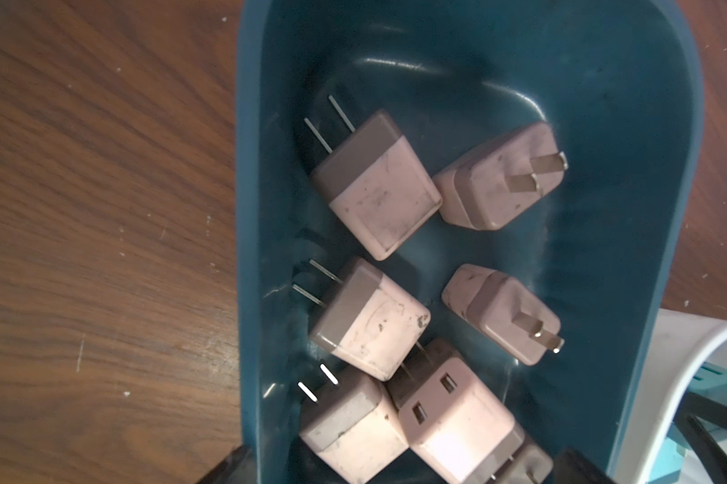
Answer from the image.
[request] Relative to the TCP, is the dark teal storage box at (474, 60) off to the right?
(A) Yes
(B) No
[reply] A
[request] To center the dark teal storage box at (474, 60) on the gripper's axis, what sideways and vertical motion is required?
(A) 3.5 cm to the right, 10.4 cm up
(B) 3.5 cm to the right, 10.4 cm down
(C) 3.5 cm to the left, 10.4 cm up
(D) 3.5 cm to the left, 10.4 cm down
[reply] A
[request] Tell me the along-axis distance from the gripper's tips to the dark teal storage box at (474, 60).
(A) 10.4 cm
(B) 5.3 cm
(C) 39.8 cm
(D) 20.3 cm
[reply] A
